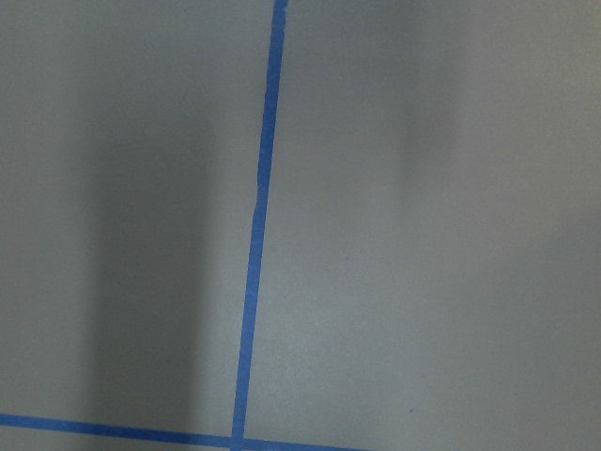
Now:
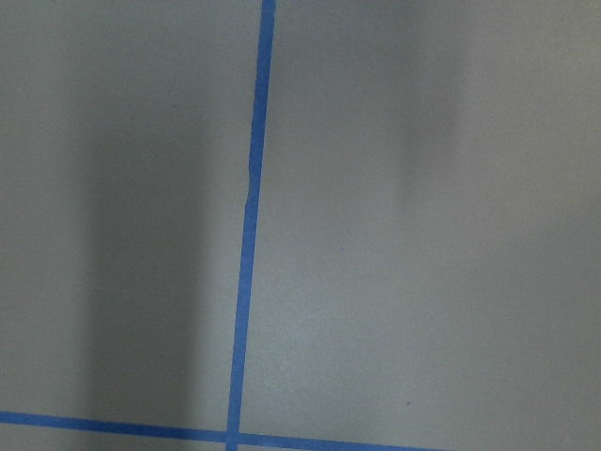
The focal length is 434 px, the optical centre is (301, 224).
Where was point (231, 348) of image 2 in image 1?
[237, 354]
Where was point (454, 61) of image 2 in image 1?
[458, 76]
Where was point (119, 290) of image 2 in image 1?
[128, 296]
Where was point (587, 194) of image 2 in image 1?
[586, 207]
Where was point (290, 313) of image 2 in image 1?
[296, 320]
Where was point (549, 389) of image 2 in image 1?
[549, 398]
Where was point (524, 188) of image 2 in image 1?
[525, 200]
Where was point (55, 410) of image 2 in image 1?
[62, 414]
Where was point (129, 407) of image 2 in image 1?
[135, 412]
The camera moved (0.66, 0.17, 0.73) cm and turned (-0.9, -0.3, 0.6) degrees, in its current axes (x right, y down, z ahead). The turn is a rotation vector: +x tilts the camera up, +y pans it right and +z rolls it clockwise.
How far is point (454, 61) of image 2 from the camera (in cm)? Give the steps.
In image 1: (458, 76)
Lens distortion: small
Corrected for the turn = (458, 76) rotated by (0.9, 0.3, -0.6) degrees = (460, 66)
Shift in x = 460 − 454 = 6 px, too small to triangulate
Estimated depth ≈ 31.6 cm
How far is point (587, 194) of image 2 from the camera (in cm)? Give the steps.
In image 1: (586, 207)
Lens distortion: small
Corrected for the turn = (586, 207) rotated by (0.9, 0.3, -0.6) degrees = (589, 197)
Shift in y = 197 − 194 = 3 px, too small to triangulate
Estimated depth ≈ 32.9 cm
